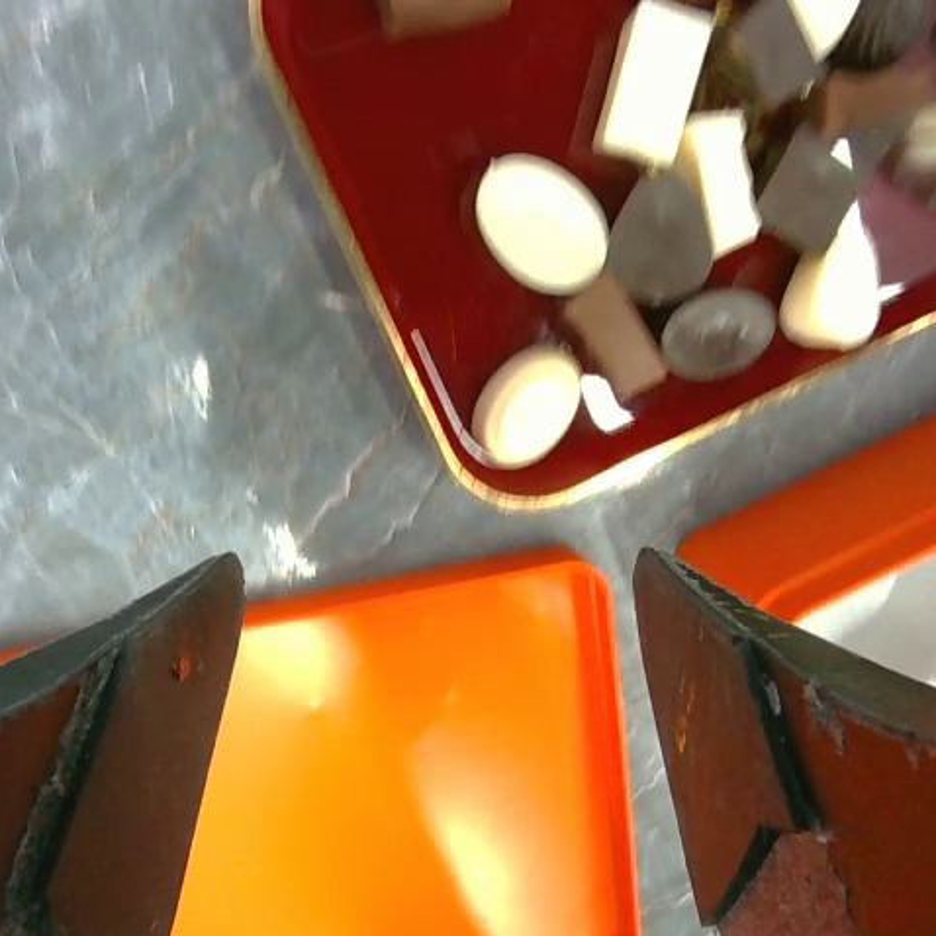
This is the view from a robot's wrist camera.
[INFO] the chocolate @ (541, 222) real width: 0.04 m.
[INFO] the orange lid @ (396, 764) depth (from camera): 0.27 m.
